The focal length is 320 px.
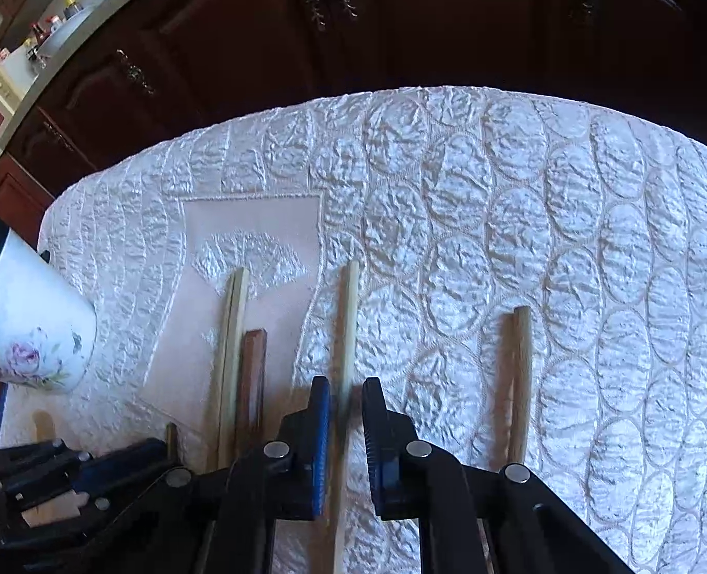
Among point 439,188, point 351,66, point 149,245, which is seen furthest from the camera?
point 351,66

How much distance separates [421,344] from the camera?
130 millimetres

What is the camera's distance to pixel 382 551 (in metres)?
0.093

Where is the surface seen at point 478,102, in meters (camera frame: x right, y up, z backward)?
(0.060, 0.088, -0.125)

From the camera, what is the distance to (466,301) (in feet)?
0.426

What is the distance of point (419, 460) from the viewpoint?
0.241ft

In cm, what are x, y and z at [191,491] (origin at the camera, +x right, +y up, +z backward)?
(-3.9, -4.9, -5.8)

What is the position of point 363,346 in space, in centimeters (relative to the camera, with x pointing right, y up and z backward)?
(0.5, -2.5, -13.5)

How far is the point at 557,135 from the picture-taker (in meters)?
0.113

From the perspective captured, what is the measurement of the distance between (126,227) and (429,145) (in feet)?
0.732

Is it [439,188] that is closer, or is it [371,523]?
[371,523]

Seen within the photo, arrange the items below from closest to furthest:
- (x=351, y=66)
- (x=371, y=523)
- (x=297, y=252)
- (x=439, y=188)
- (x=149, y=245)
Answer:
(x=371, y=523) < (x=439, y=188) < (x=297, y=252) < (x=149, y=245) < (x=351, y=66)

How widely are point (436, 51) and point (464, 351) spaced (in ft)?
1.685

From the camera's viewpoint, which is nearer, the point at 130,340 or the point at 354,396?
the point at 354,396

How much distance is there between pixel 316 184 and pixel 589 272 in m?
0.133

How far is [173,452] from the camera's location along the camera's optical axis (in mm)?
129

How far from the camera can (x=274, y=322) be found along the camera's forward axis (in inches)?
5.95

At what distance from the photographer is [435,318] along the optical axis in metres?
0.132

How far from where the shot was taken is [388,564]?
0.090m

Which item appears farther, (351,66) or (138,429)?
(351,66)

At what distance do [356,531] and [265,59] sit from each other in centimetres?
64.1

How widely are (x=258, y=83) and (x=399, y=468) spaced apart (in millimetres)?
644

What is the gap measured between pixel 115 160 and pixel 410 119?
0.920 meters
